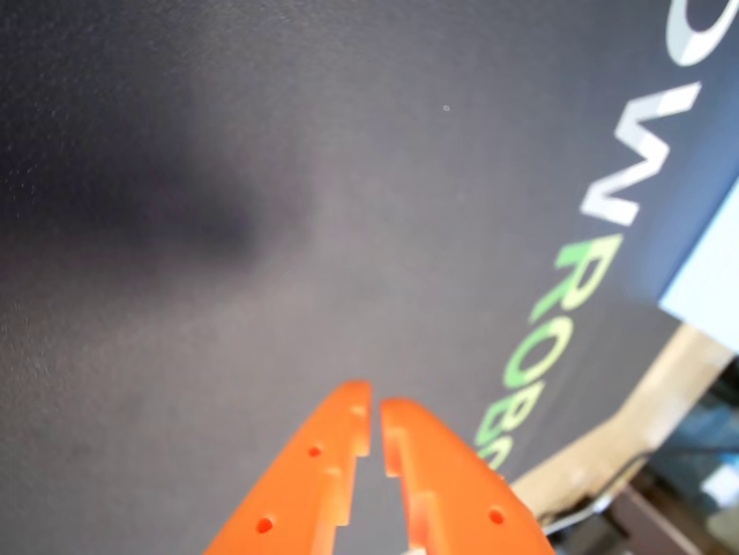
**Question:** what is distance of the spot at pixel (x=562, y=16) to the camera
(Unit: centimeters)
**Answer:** about 14.1 centimeters

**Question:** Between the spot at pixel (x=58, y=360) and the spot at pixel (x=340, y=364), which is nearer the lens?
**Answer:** the spot at pixel (x=58, y=360)

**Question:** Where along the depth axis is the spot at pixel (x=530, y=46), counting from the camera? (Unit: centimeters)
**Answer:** about 14.1 centimeters

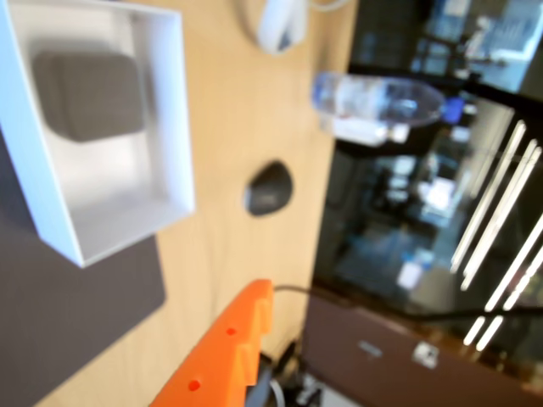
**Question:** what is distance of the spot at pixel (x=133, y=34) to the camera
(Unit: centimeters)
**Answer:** about 21.6 centimeters

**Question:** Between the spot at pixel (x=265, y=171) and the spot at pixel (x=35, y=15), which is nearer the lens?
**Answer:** the spot at pixel (x=35, y=15)

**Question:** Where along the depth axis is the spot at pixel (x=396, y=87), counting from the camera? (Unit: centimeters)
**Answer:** about 42.0 centimeters

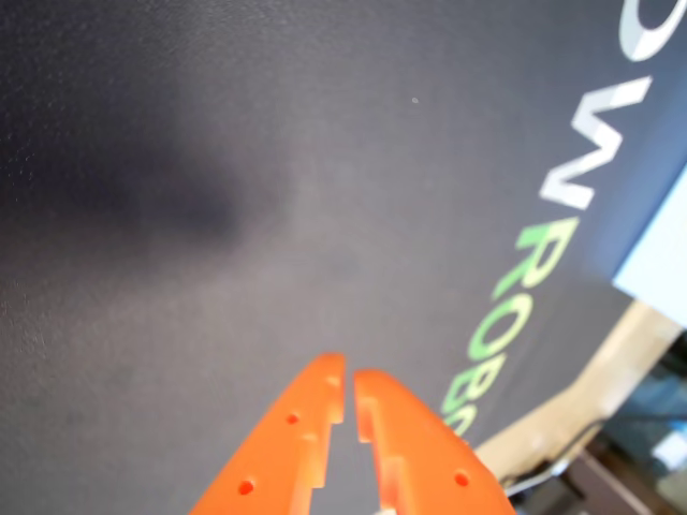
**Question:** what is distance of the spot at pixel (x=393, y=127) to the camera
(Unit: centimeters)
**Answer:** about 13.8 centimeters

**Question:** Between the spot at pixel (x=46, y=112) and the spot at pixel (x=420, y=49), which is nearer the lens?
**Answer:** the spot at pixel (x=46, y=112)

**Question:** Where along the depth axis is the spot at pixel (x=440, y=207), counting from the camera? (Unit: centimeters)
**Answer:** about 17.7 centimeters

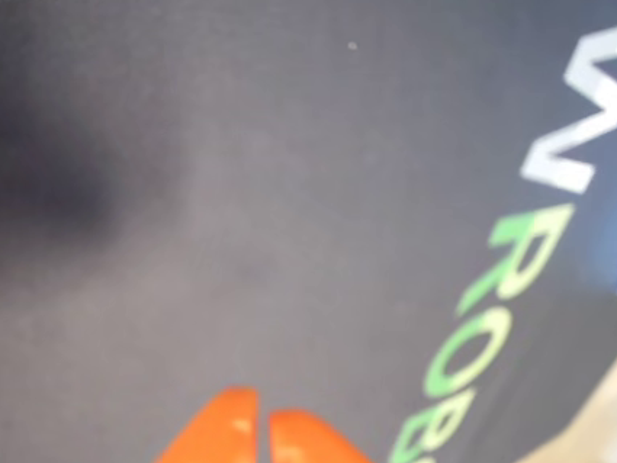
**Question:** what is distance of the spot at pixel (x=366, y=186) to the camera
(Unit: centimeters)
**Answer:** about 18.0 centimeters

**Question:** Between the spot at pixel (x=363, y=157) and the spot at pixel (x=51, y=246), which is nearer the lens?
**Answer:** the spot at pixel (x=51, y=246)

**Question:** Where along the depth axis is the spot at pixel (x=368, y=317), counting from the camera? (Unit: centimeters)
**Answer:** about 22.2 centimeters

